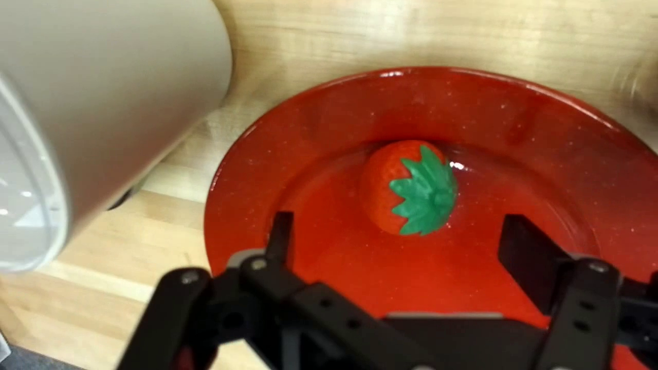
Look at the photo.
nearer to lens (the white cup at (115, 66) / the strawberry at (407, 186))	white cup
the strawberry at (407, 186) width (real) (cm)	4.1
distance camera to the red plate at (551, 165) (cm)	15.9
